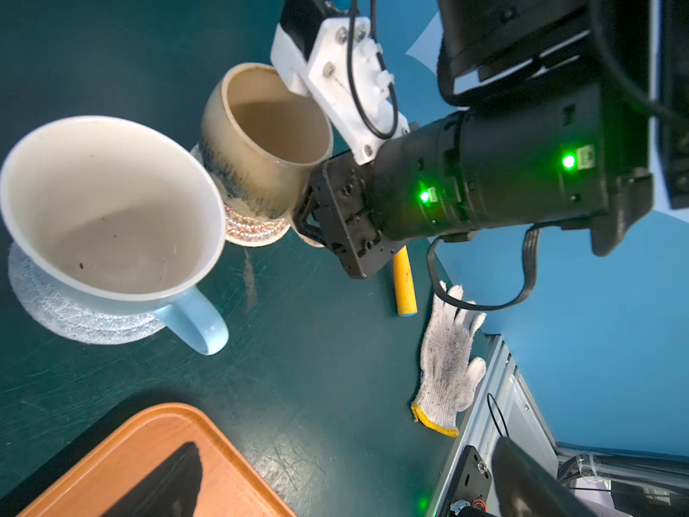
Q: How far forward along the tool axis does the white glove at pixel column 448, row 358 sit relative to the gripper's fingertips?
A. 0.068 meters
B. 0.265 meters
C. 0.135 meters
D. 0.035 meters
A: B.
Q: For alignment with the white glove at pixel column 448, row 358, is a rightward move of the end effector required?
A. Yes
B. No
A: A.
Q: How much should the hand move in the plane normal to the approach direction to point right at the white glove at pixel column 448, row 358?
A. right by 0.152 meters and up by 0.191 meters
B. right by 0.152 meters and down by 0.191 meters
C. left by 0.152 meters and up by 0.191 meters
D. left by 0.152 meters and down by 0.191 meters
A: B.
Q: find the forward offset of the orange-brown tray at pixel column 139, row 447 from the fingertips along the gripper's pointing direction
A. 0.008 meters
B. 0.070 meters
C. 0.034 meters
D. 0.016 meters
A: B.
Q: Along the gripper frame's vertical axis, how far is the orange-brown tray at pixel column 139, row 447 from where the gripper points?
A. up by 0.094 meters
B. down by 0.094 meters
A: B.
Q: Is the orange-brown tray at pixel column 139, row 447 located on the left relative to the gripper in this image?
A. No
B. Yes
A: B.
